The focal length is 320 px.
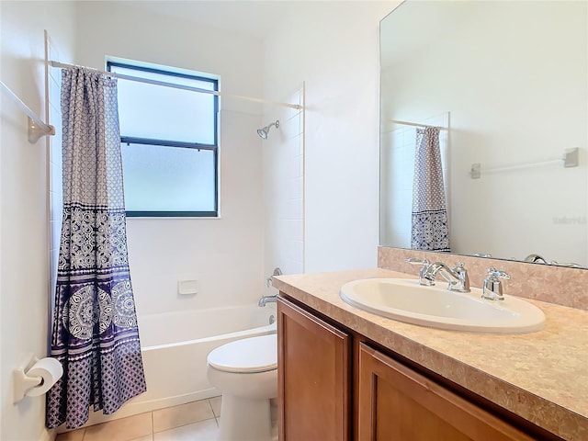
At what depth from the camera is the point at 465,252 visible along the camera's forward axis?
3.71 feet

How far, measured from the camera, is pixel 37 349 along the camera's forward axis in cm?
141

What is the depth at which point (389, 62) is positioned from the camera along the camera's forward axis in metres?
1.44

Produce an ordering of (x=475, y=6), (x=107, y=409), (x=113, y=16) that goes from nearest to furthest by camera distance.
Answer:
(x=475, y=6)
(x=107, y=409)
(x=113, y=16)

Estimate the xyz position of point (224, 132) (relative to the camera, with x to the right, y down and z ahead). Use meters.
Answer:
(-0.58, -0.74, 2.71)

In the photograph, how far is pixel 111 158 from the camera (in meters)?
1.73

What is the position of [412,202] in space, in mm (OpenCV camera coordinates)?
(504, -76, 1362)

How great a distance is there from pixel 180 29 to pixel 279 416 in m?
2.75

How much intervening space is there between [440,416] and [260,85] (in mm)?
2811

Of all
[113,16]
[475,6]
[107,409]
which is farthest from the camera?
[113,16]

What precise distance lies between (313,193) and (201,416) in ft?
4.72

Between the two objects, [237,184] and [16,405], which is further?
[237,184]

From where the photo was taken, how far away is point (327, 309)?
89 centimetres

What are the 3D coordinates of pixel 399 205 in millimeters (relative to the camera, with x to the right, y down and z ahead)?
(464, -67, 1417)

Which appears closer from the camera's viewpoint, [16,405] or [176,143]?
[16,405]

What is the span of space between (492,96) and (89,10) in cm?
267

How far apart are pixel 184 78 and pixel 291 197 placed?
4.53 ft

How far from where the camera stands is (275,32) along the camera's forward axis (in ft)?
8.55

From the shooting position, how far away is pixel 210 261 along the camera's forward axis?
2.67 m

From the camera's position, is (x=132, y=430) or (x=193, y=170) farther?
(x=193, y=170)

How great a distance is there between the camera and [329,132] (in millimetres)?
1875

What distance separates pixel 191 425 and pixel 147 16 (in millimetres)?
2789

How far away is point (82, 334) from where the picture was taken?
1.57 meters
